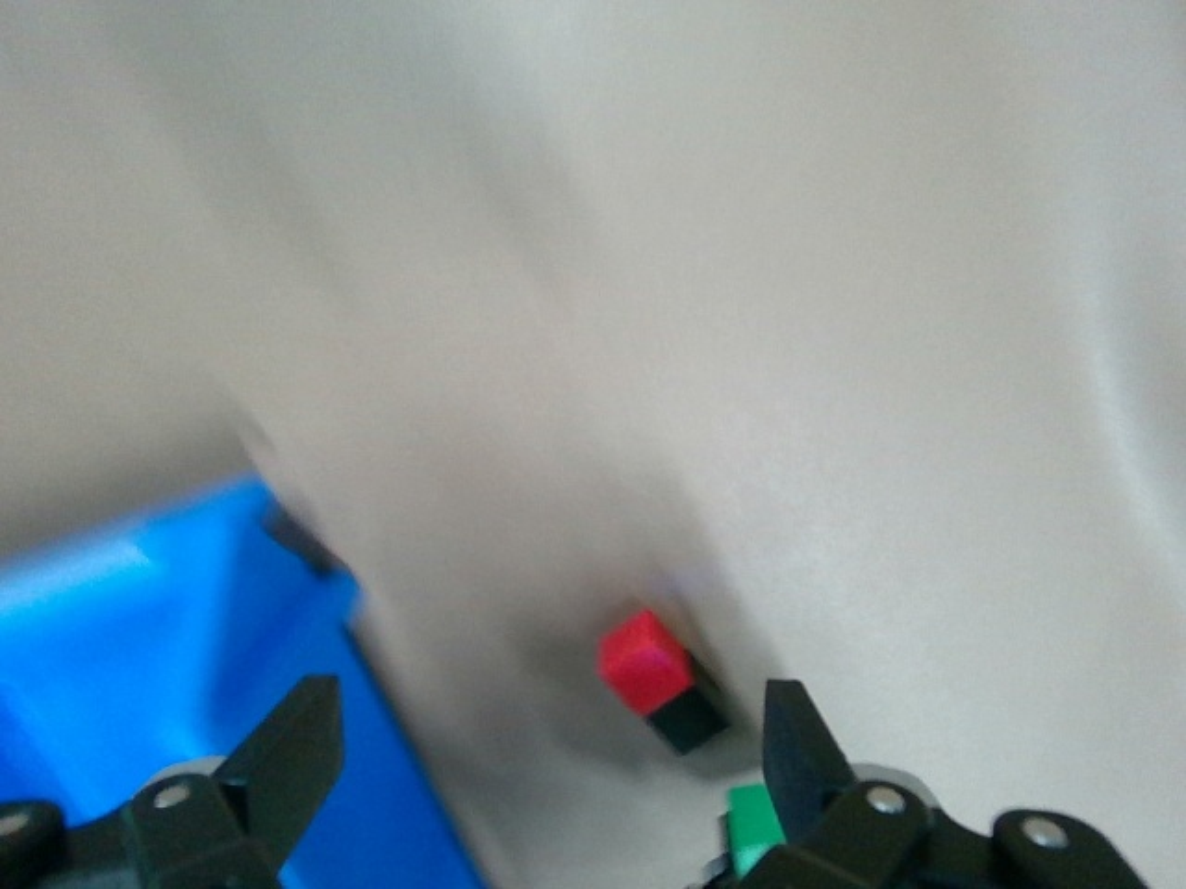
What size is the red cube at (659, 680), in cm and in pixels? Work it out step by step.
True size ≈ 7.7 cm
Opposite edges: (613, 629), (710, 738)
Size in the image = sqrt((710 - 613)^2 + (738 - 629)^2) = 146 px
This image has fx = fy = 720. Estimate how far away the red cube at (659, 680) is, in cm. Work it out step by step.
Distance from the camera = focal length * true size / size in the image = 720 * 7.7 / 146 = 38.0 cm
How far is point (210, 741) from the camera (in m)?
0.245
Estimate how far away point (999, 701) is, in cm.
40.8
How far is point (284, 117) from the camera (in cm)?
34.3
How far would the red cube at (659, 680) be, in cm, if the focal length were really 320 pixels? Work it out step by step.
Distance from the camera = focal length * true size / size in the image = 320 * 7.7 / 146 = 16.9 cm
